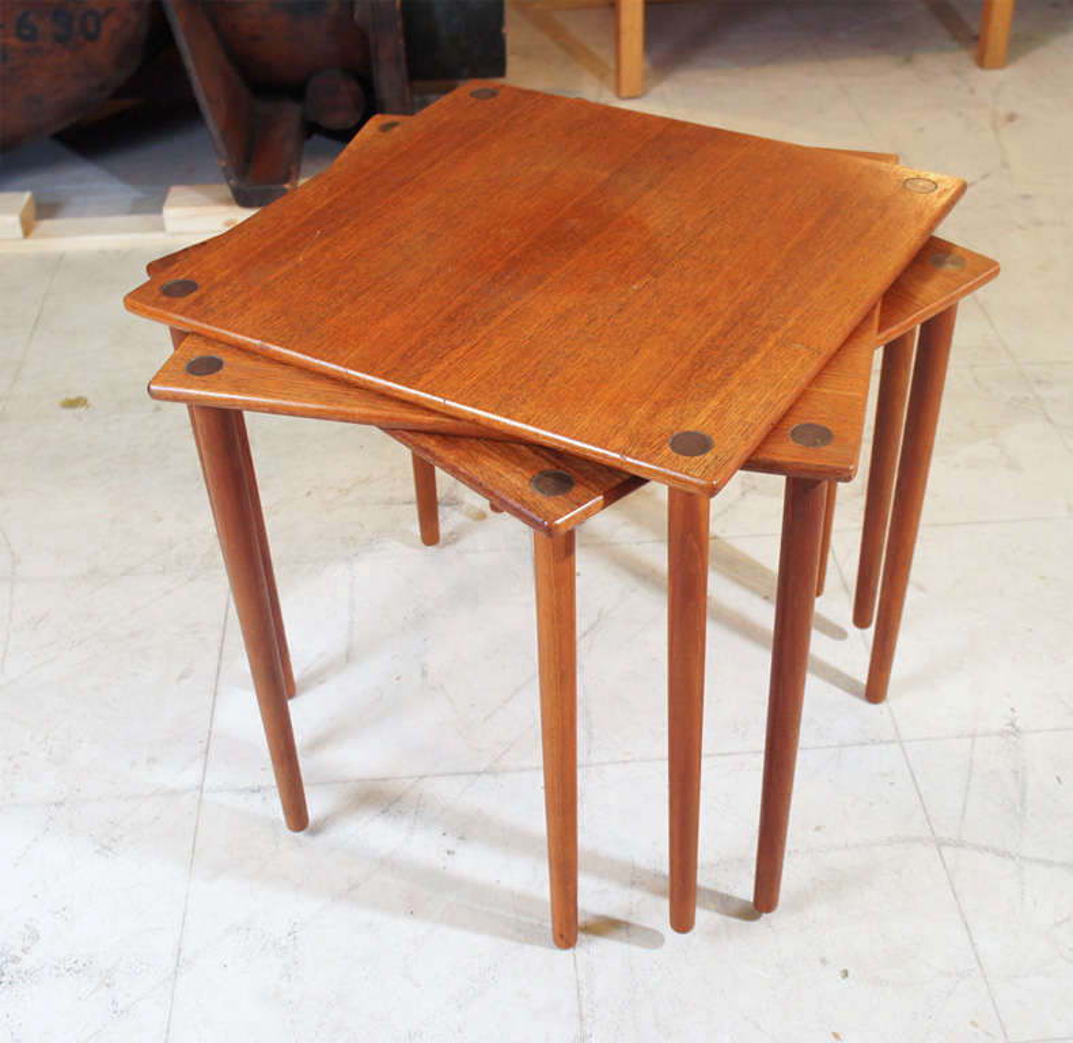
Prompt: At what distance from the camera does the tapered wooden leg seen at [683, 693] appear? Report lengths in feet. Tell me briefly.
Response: From the lens, the tapered wooden leg seen at [683, 693] is about 5.0ft away.

